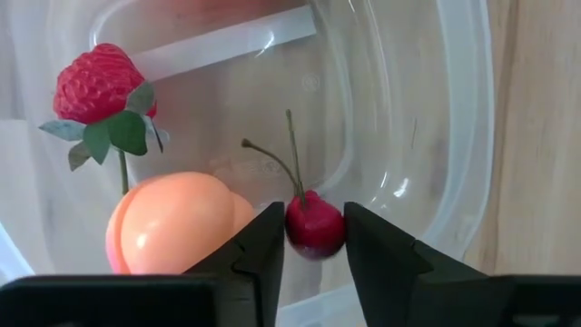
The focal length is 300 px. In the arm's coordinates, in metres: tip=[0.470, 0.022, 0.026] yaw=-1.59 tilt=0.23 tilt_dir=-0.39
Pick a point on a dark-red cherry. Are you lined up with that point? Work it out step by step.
Dark-red cherry: pixel (316, 238)
Where the gripper would land: (320, 217)
Error right in the picture ≈ -0.004 m
Error up in the picture ≈ -0.002 m
Picture right, in the arm's axes = (cos(yaw), sin(yaw)) = (cos(-1.59), sin(-1.59)) = (-0.019, -1.000)
Picture up, in the arm's axes = (-sin(yaw), cos(yaw)) = (1.000, -0.019)
Move = error right × picture right + error up × picture up = -0.004 × (-0.019, -1.000) + (-0.002) × (1.000, -0.019) = (-0.002, 0.004) m
New position = tip + move = (0.470, 0.022) + (-0.002, 0.004) = (0.468, 0.026) m
Length of the move = √((-0.002)² + 0.004²) = 0.004 m
Lined up (within 0.02 m)? 0.004 < 0.02, so yes
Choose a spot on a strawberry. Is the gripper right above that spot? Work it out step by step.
Strawberry: pixel (100, 82)
Where the gripper would land: (320, 217)
Error right in the picture ≈ -0.072 m
Error up in the picture ≈ 0.049 m
Picture right, in the arm's axes = (cos(yaw), sin(yaw)) = (cos(-1.59), sin(-1.59)) = (-0.019, -1.000)
Picture up, in the arm's axes = (-sin(yaw), cos(yaw)) = (1.000, -0.019)
Move = error right × picture right + error up × picture up = -0.072 × (-0.019, -1.000) + 0.049 × (1.000, -0.019) = (0.050, 0.071) m
New position = tip + move = (0.470, 0.022) + (0.050, 0.071) = (0.520, 0.093) m
Length of the move = √(0.050² + 0.071²) = 0.087 m
Lined up (within 0.02 m)? 0.087 ≥ 0.02, so no
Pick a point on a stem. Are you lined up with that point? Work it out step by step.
Stem: pixel (296, 160)
Where the gripper would land: (320, 217)
Error right in the picture ≈ -0.006 m
Error up in the picture ≈ 0.018 m
Picture right, in the arm's axes = (cos(yaw), sin(yaw)) = (cos(-1.59), sin(-1.59)) = (-0.019, -1.000)
Picture up, in the arm's axes = (-sin(yaw), cos(yaw)) = (1.000, -0.019)
Move = error right × picture right + error up × picture up = -0.006 × (-0.019, -1.000) + 0.018 × (1.000, -0.019) = (0.018, 0.006) m
New position = tip + move = (0.470, 0.022) + (0.018, 0.006) = (0.488, 0.028) m
Length of the move = √(0.018² + 0.006²) = 0.019 m
Lined up (within 0.02 m)? 0.019 < 0.02, so yes
